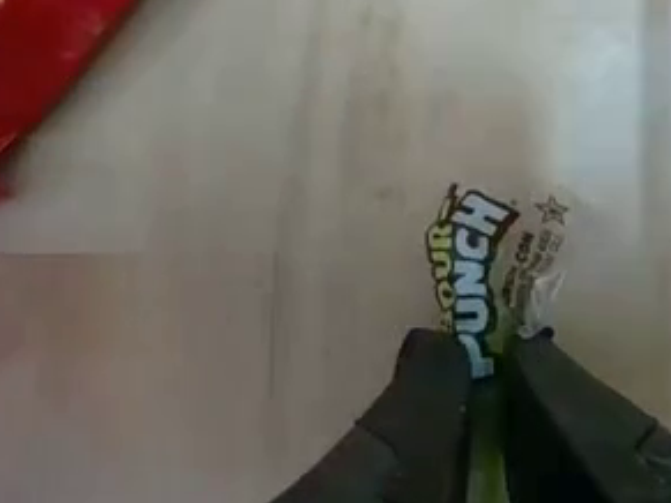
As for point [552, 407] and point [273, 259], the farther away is point [273, 259].
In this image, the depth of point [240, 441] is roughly 11.3 cm.
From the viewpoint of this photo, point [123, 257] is 11.3 cm away.
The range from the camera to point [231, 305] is 11.1 cm.
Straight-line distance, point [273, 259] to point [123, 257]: 2.2 cm.
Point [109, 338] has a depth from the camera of 11.5 cm.
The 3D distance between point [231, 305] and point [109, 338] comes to 1.9 cm.
